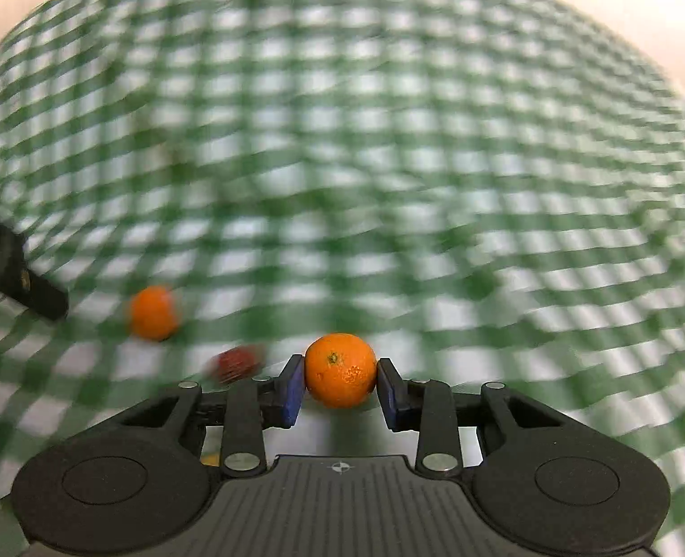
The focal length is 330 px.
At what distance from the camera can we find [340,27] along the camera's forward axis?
370mm

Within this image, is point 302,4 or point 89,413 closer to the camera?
point 89,413

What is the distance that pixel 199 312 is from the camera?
233 mm

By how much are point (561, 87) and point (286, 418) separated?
0.622 m

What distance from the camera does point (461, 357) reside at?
0.705 feet

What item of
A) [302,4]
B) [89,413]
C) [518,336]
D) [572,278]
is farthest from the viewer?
[302,4]

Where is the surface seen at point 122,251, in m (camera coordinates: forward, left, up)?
(0.291, 0.226, 0.028)

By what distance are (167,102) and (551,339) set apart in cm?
46.0

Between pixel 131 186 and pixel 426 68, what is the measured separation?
0.423 m

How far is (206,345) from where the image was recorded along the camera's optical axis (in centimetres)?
20.7

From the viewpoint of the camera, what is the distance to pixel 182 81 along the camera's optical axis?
13.22 inches

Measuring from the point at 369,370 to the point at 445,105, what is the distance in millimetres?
398

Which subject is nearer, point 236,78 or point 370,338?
point 370,338

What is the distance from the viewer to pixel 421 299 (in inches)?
10.27

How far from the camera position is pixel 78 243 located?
296 mm

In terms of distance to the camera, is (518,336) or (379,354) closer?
(379,354)

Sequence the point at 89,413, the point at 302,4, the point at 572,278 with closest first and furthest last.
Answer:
the point at 89,413
the point at 572,278
the point at 302,4

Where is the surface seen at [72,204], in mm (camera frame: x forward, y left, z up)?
(349, 379, 107)

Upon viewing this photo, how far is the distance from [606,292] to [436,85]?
34.0 centimetres

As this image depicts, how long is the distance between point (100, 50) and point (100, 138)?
0.143 m

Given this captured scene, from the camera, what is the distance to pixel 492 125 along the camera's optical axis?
1.299 feet

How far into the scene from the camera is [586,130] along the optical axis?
16.30 inches

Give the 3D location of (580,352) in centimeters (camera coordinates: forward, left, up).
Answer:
(20.1, -17.8, -5.5)
